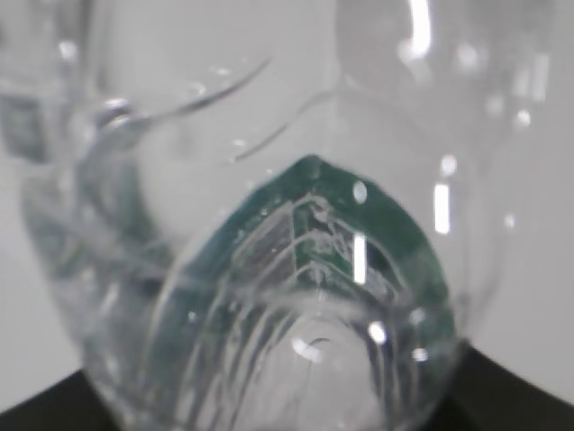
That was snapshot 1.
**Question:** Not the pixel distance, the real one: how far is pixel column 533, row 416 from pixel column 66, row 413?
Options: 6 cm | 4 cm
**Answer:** 6 cm

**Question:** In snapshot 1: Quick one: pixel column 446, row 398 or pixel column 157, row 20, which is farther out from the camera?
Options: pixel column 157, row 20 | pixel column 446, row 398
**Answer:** pixel column 157, row 20

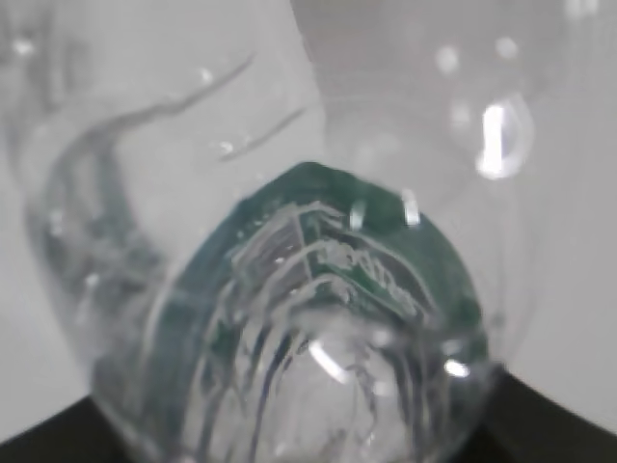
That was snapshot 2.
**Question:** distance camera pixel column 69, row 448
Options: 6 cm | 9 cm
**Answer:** 6 cm

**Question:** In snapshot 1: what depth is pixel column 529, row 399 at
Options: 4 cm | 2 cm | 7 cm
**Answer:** 7 cm

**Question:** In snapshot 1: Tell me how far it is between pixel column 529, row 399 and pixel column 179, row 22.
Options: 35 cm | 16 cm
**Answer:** 35 cm

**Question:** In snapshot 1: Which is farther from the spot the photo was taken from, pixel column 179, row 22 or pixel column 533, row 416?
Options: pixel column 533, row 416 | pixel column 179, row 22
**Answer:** pixel column 179, row 22

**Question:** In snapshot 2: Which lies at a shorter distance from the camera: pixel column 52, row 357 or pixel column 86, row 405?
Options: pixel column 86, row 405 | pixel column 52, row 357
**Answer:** pixel column 86, row 405

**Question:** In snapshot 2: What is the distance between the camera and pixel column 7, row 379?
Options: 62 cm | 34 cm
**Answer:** 34 cm

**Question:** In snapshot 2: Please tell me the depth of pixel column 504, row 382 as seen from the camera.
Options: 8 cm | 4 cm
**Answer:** 8 cm

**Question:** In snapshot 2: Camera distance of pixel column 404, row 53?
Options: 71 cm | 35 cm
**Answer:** 35 cm

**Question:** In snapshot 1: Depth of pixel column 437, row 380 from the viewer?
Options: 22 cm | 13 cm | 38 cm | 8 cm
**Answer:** 8 cm

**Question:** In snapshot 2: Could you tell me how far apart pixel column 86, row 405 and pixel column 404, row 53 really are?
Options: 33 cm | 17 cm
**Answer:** 33 cm

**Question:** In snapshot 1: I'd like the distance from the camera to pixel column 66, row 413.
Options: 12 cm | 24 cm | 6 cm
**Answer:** 6 cm

